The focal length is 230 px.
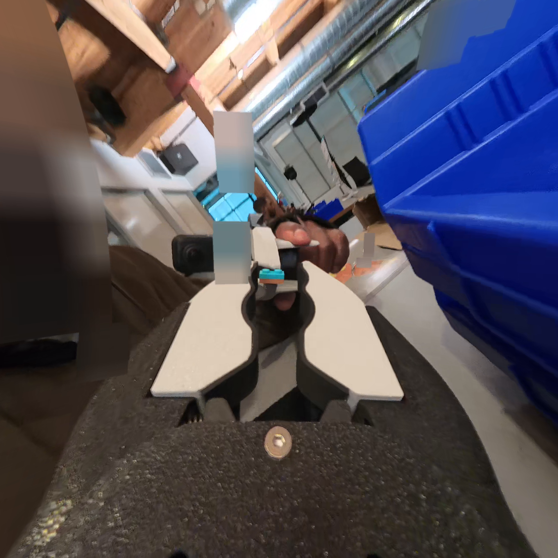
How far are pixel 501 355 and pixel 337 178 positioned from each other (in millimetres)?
2492

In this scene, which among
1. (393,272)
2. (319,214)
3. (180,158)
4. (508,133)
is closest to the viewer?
(508,133)

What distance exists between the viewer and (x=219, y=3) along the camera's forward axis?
2001 mm

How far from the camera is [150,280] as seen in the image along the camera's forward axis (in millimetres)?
358

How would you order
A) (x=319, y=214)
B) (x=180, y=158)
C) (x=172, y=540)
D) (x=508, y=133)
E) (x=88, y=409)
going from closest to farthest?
1. (x=172, y=540)
2. (x=88, y=409)
3. (x=508, y=133)
4. (x=319, y=214)
5. (x=180, y=158)

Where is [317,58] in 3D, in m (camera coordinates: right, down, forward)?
(0.662, -3.793, 4.023)

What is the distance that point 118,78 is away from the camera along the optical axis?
2748 mm

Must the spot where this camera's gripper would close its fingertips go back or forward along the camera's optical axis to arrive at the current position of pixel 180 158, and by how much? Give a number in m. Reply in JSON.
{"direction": "forward", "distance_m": 3.947}

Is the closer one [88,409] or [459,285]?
[88,409]

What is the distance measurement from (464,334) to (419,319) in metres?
0.085

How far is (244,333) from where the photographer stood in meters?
0.081

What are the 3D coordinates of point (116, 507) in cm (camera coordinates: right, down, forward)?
(-2.8, 4.0, 4.1)

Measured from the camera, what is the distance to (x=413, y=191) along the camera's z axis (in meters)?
0.139

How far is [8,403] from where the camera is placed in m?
0.178

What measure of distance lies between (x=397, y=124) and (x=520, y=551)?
16.6cm

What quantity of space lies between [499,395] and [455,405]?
125 millimetres

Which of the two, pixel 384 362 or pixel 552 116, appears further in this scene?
pixel 552 116

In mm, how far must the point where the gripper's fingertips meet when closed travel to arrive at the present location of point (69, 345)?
224

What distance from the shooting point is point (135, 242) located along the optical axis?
260.0cm

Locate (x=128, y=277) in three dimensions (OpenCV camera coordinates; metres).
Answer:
(-0.213, -0.002, 0.332)

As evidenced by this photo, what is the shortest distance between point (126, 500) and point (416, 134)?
18.5 cm

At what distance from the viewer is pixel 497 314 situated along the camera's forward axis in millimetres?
86

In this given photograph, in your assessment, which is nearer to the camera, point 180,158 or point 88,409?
point 88,409

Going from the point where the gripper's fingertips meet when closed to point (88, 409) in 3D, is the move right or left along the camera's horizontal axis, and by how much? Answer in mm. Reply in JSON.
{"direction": "left", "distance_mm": 47}

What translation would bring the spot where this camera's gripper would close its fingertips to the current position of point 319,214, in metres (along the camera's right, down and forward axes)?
(0.336, -0.523, 1.796)

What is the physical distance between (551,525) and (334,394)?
0.394 feet

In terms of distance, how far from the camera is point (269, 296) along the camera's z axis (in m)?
0.176
